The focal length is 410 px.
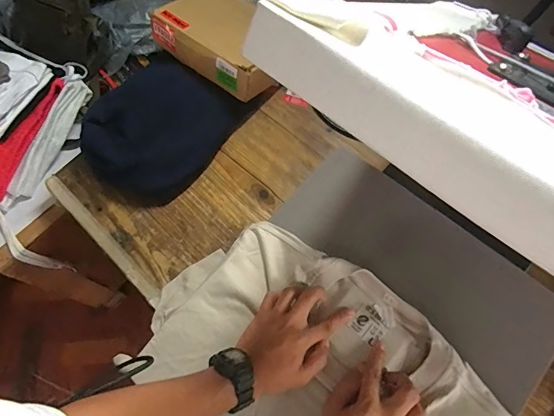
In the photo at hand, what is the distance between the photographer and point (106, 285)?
49.04 inches

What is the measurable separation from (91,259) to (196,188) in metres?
0.475

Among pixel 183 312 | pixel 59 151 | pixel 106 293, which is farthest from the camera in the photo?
pixel 106 293

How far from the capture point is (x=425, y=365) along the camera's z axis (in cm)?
53.7

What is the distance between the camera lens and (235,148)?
0.808 m

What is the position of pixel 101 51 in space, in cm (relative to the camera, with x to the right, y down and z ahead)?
(-40.9, -36.5, 89.6)

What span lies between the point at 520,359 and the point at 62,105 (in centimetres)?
91.0

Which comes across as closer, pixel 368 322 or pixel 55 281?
pixel 368 322

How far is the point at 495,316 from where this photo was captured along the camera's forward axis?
22.86 inches

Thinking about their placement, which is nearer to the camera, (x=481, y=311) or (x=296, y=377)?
(x=296, y=377)

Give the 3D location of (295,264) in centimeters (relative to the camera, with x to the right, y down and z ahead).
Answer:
(2.4, 7.6, 58.5)

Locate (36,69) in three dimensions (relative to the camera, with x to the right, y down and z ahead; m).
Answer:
(-0.542, -0.312, 0.858)

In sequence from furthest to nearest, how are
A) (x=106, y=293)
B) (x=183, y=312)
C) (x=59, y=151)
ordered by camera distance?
(x=106, y=293)
(x=59, y=151)
(x=183, y=312)

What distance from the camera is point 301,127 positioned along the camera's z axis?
827 millimetres

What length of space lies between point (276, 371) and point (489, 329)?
11.25 inches

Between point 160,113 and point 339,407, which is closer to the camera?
point 339,407

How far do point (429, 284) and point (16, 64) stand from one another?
92.7 centimetres

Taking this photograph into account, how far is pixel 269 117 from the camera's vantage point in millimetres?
833

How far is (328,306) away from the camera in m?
0.577

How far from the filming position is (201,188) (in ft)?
2.569

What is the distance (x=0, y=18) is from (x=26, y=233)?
0.551 meters

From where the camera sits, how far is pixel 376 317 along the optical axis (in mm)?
564

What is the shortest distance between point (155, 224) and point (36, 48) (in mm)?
577
